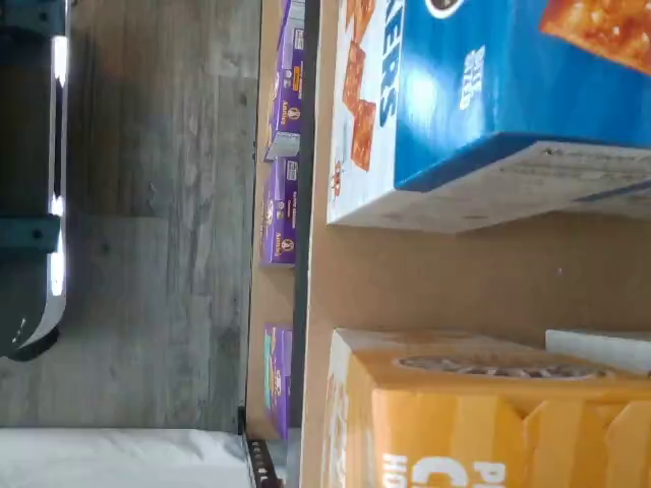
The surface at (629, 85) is 21.8 centimetres above the shelf.
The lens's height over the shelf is 33.0 centimetres.
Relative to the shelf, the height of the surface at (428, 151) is 16.7 centimetres.
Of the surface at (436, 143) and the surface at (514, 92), the surface at (436, 143) is lower.
